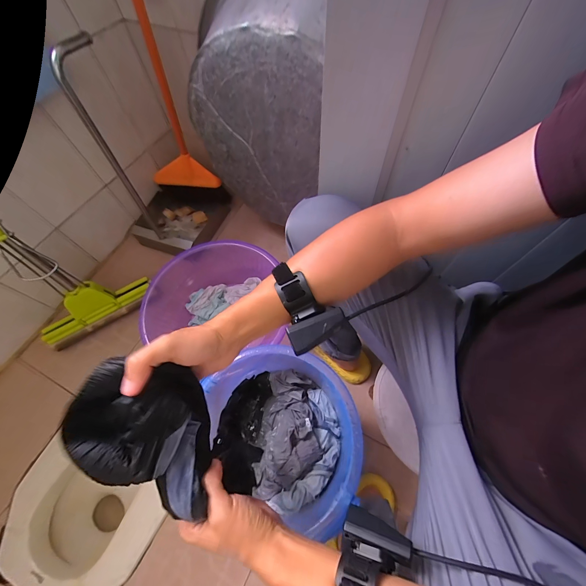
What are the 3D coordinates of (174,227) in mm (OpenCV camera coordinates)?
(-457, -255, 1031)

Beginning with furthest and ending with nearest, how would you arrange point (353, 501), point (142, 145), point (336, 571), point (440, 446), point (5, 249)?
point (142, 145)
point (5, 249)
point (353, 501)
point (440, 446)
point (336, 571)

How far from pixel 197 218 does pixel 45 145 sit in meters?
0.44

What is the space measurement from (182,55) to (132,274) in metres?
0.74

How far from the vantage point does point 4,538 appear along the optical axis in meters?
0.63

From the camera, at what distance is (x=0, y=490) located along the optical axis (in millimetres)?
688

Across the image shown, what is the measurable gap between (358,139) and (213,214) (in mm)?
825

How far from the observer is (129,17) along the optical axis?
28.20 inches

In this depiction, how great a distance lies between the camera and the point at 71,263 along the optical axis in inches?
34.35

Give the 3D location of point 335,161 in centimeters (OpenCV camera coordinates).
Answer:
(7.5, -23.2, 47.0)

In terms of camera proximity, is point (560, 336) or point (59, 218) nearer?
point (560, 336)

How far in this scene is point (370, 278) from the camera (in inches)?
12.46

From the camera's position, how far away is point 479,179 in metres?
0.24

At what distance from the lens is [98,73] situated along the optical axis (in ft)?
2.41

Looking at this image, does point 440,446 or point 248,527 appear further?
point 440,446

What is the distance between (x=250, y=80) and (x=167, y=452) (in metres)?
0.61

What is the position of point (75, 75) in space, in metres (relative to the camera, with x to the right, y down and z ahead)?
(-0.582, -0.583, 0.713)

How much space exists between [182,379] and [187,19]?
0.86 m

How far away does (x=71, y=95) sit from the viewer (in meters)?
0.53

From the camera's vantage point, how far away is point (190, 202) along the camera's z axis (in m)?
1.05

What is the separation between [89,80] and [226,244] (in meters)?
0.57

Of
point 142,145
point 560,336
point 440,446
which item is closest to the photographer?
point 560,336

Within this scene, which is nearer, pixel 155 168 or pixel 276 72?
pixel 276 72
